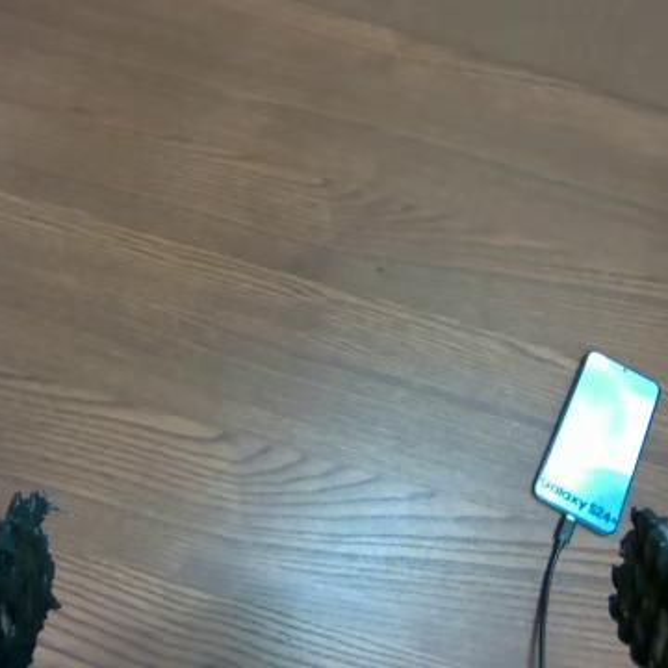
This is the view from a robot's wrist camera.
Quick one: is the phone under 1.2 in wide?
No.
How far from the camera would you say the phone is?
21.7 in.
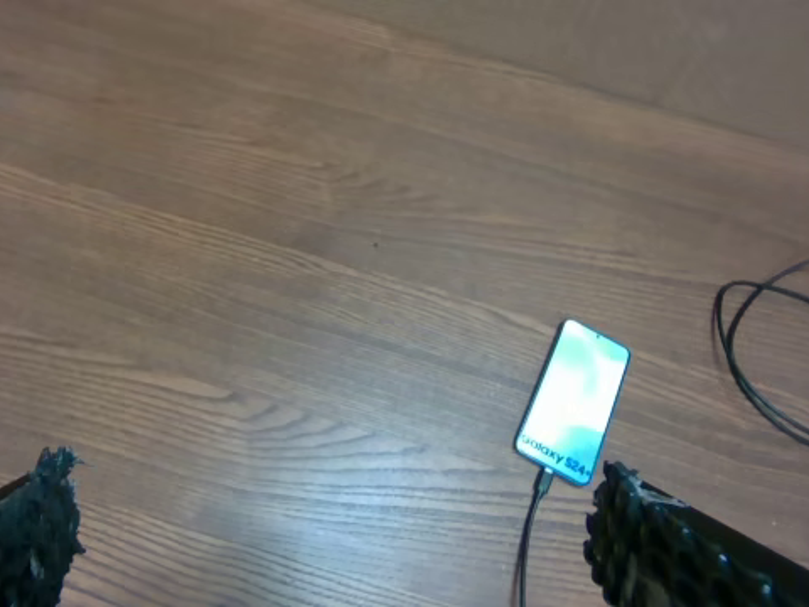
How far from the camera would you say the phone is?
21.7 in.
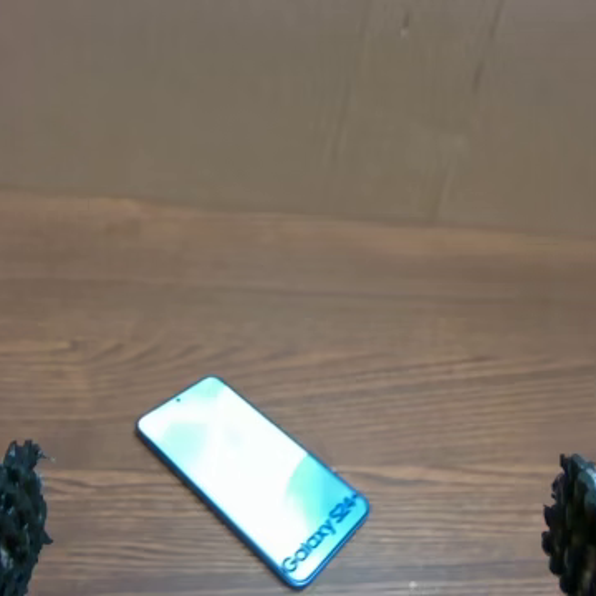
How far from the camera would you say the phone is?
13.6 in.
